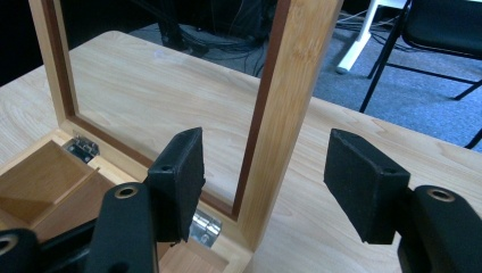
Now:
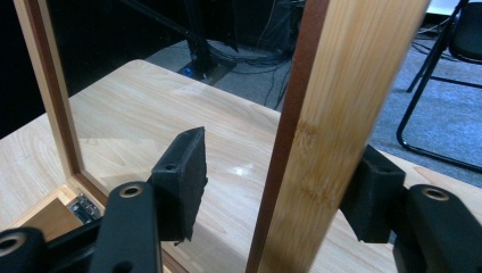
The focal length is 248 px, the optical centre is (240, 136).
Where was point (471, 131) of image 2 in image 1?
[419, 112]
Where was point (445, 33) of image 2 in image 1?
[398, 24]
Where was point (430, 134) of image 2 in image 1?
[386, 116]
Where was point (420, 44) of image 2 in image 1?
[378, 35]
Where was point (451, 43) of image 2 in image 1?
[404, 31]
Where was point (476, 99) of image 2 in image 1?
[424, 85]
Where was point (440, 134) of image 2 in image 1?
[395, 116]
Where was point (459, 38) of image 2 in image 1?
[411, 25]
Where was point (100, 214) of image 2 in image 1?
[99, 150]
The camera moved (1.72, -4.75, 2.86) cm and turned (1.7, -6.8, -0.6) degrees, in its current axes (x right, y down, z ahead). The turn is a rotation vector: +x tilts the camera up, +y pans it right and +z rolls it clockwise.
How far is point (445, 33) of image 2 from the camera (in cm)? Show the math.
In image 1: (398, 24)
Lens distortion: small
With the camera's turn undone = (398, 24) rotated by (-1.7, 6.8, 0.6) degrees = (442, 25)
Shift in y = 25 − 33 = -8 px, too small to triangulate
Depth by eye ≈ 78.3 cm
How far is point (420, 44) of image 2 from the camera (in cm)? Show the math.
In image 1: (378, 35)
Lens distortion: small
With the camera's turn undone = (378, 35) rotated by (-1.7, 6.8, 0.6) degrees = (419, 38)
Shift in y = 38 − 44 = -6 px, too small to triangulate
Depth by eye ≈ 150.2 cm
